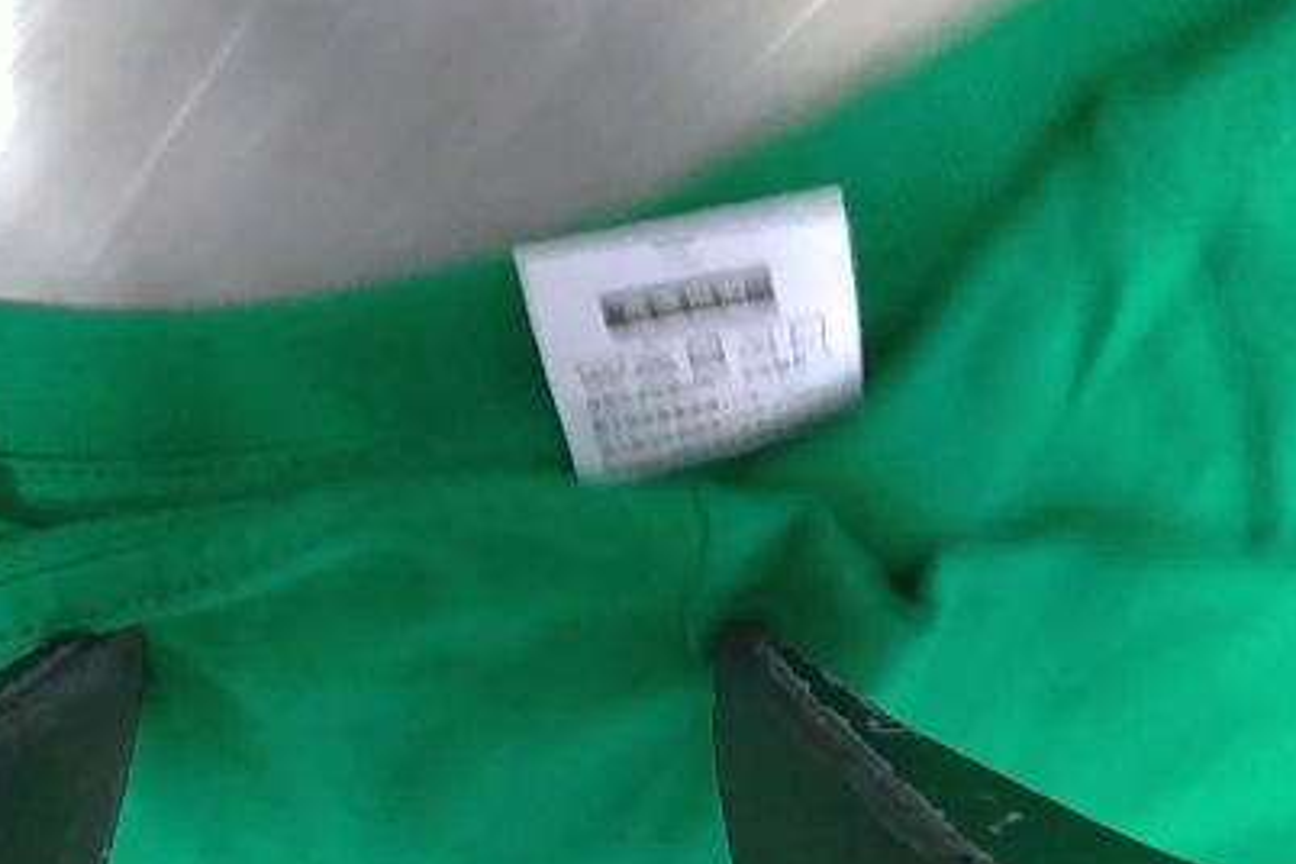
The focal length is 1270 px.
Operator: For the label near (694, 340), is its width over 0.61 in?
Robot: yes
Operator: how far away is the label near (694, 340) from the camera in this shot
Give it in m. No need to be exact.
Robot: It's 0.13 m away.
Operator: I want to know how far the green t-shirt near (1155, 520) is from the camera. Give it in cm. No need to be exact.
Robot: 14 cm or so.
